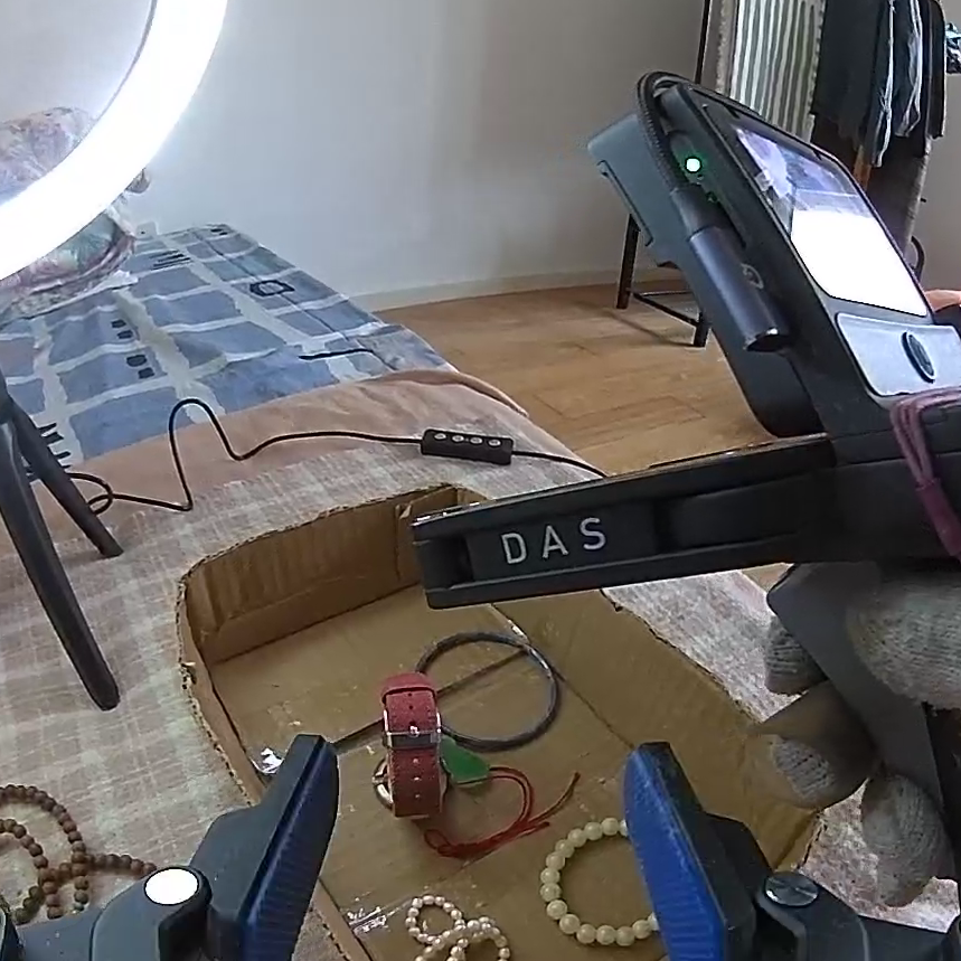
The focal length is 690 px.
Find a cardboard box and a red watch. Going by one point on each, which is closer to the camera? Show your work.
Cardboard box: at (295, 623), depth ~ 35.6 cm
Red watch: at (407, 699), depth ~ 26.0 cm
Comparison: 26.0 < 35.6
Closer to the camera: red watch
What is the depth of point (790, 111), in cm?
151.9
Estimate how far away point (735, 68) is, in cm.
134.3
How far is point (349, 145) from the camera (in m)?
1.43
